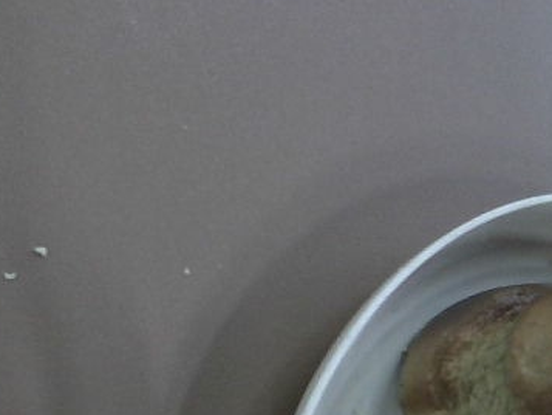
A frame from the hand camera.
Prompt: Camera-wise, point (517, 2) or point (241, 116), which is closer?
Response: Point (241, 116)

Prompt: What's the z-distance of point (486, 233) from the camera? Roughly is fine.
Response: 19cm

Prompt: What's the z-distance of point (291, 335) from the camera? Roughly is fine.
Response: 18cm

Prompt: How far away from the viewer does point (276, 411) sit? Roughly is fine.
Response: 18cm

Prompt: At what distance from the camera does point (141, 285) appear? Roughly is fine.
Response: 17cm

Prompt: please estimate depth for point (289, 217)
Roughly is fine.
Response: 19cm

